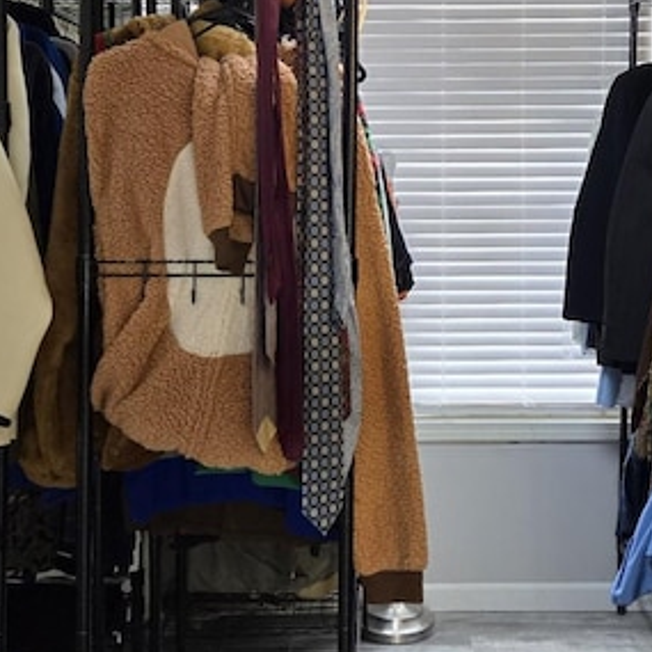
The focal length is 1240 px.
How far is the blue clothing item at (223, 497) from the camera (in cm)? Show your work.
Edges: (123, 490), (302, 504)
Actual size ~ 30.3 cm
Size in pixels = sqrt((302 - 123)**2 + (504 - 490)**2) = 180 px
Distance from the camera = focal length * actual size / size in pixels = 1240 * 30.3 / 180 = 208.7 cm
